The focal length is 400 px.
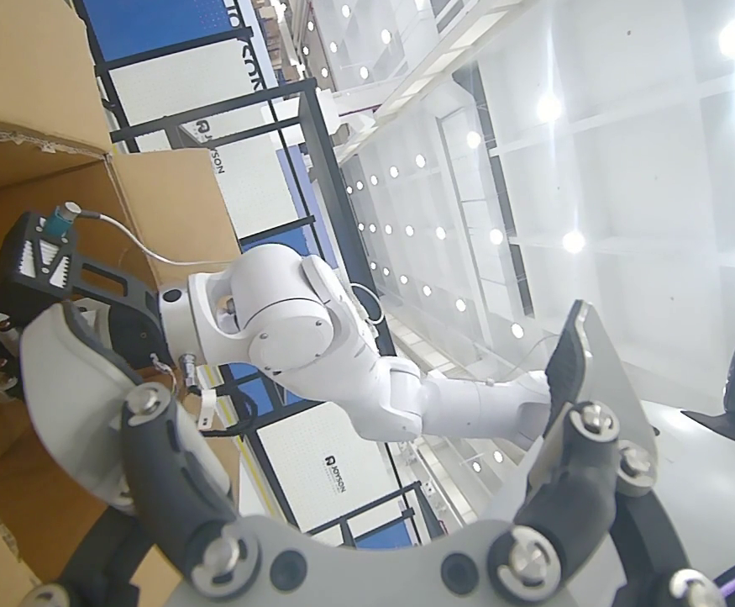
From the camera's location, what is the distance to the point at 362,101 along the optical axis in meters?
6.76

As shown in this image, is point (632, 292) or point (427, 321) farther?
point (427, 321)

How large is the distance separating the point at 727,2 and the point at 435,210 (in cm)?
465.6

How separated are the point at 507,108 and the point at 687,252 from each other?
2.89 metres

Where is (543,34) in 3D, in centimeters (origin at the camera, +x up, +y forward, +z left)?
(320.5, 451.2, -209.2)

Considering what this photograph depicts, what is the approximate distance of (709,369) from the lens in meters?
3.99

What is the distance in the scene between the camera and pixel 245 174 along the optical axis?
9.254 ft

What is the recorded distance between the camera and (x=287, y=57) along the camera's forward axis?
7484 mm

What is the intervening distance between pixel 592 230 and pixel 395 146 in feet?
13.83

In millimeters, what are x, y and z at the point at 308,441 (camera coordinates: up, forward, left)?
(-1133, 3343, 482)

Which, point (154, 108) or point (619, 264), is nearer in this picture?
point (154, 108)

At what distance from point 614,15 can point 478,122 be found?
88.14 inches

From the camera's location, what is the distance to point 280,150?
2.90 meters

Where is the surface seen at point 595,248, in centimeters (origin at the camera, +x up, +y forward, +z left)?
(66.0, 471.6, -274.3)

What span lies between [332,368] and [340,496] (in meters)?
3.47

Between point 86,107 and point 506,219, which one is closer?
point 86,107

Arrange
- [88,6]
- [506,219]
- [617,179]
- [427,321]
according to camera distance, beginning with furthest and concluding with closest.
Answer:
[427,321]
[506,219]
[617,179]
[88,6]

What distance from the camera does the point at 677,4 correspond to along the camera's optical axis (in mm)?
3275

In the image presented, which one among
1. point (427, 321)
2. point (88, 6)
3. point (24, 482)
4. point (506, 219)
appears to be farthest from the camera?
point (427, 321)

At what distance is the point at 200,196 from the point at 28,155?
0.20 meters

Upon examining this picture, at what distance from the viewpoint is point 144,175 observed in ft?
1.33

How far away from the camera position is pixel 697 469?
1.213ft

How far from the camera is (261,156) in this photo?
281.1 centimetres
